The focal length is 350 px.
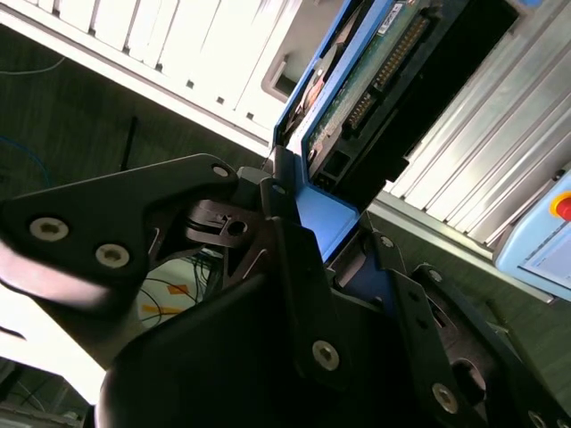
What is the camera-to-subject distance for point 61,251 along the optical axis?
64 mm

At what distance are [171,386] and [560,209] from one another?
0.524 m

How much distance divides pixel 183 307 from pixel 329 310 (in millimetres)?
1602

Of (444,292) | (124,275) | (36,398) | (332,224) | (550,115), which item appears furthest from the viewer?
(36,398)

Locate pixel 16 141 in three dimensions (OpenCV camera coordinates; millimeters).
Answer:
(-1038, -274, 1353)

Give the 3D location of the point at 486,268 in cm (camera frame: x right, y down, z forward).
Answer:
(32.0, 9.0, 55.4)

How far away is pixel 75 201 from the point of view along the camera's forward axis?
7.4 centimetres

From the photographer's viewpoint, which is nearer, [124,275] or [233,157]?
[124,275]

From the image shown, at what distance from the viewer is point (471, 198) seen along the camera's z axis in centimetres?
49.1

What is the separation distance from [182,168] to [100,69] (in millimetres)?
397

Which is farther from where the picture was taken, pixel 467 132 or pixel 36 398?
pixel 36 398

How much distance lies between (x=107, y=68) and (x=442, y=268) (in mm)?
1559

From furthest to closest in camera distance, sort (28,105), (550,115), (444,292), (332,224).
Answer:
(28,105) > (550,115) > (332,224) > (444,292)

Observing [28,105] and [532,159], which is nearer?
[532,159]

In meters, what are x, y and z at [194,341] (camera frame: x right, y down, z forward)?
(-0.016, 0.023, 0.063)

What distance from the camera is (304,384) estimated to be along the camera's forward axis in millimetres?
62

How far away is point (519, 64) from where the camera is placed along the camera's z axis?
40.0cm

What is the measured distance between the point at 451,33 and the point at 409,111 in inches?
0.94

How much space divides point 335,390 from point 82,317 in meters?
0.049

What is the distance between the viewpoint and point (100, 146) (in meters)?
1.351

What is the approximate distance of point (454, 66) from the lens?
10.3 centimetres

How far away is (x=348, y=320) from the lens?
3.38 inches

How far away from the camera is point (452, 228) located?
0.519 metres
